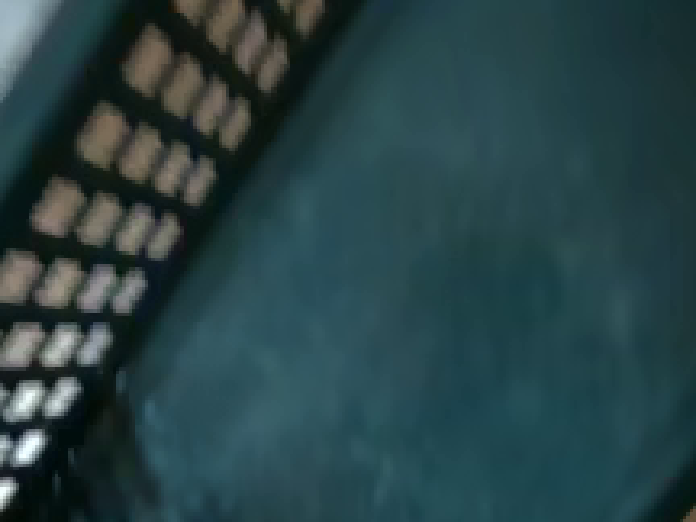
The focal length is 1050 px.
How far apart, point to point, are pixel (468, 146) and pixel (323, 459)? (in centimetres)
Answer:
6.7 centimetres
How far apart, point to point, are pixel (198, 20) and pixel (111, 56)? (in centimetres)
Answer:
2.1 centimetres
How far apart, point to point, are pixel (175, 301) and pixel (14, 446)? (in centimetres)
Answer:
4.5 centimetres
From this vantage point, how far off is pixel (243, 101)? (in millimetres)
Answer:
188 millimetres
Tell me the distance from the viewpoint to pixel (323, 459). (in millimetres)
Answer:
209 millimetres
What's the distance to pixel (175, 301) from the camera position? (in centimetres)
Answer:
21.2 centimetres
